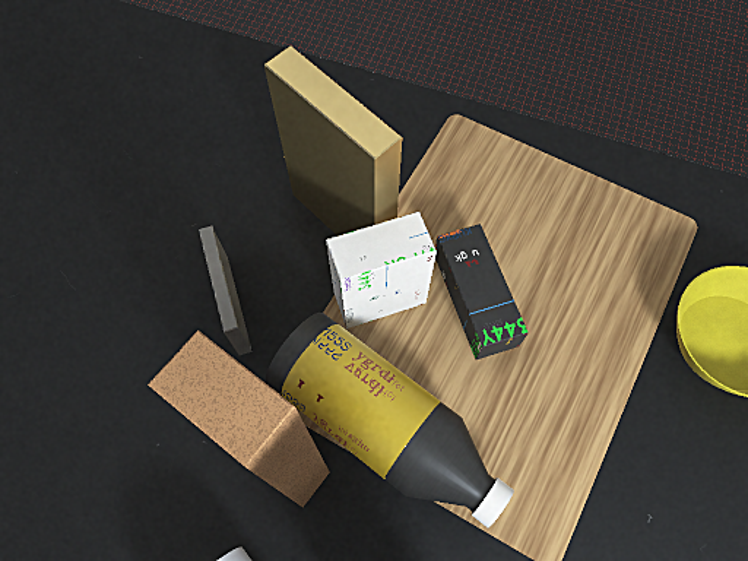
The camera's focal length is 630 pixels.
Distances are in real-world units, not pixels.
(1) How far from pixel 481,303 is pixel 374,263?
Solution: 10.0 cm
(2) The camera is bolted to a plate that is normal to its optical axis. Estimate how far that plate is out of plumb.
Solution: 66°
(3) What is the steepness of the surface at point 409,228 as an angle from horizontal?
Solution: 0°
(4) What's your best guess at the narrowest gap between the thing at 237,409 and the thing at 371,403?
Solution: 1.8 cm
